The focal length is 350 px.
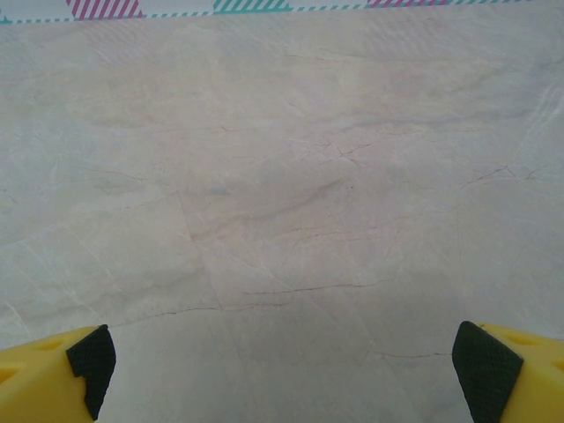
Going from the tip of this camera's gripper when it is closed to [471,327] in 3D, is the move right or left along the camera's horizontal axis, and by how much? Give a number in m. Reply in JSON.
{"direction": "right", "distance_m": 0.046}

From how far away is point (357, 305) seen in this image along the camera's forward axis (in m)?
0.16

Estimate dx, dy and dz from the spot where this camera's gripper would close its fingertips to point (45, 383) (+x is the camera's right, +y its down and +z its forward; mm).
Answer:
(-48, -1, -25)

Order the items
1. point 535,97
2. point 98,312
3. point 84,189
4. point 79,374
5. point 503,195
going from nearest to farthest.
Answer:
point 79,374 < point 98,312 < point 503,195 < point 84,189 < point 535,97

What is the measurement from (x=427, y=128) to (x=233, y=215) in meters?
0.15

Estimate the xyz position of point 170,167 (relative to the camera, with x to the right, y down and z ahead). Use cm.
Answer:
(-7.2, -3.0, 23.1)

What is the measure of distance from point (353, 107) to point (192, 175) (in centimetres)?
12.9

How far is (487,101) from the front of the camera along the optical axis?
251 millimetres

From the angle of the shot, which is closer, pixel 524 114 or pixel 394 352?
pixel 394 352

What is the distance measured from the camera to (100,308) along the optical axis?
0.17m

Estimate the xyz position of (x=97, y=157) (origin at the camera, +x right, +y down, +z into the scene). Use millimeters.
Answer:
(-127, -39, 243)

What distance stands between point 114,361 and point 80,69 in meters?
0.32

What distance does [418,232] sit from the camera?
0.612 ft

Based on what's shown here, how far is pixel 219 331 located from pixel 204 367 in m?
0.02

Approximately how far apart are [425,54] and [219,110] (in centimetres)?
18.4

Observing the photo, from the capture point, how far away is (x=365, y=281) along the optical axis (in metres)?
0.17

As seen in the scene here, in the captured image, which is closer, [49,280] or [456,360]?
[456,360]

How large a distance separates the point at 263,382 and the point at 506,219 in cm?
15.3

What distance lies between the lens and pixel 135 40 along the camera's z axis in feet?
1.15

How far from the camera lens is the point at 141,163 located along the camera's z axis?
23.5cm

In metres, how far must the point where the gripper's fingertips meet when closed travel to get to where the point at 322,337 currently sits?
0.07

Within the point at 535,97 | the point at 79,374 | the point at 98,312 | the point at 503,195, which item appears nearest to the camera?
the point at 79,374

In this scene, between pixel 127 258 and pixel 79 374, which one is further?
pixel 127 258

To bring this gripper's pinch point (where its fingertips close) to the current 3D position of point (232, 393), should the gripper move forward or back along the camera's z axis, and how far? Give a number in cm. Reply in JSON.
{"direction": "forward", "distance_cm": 5.1}

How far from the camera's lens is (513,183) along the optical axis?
0.20 meters

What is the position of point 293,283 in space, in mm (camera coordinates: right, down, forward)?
(8, 35, 173)

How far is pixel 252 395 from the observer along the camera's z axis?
0.469ft
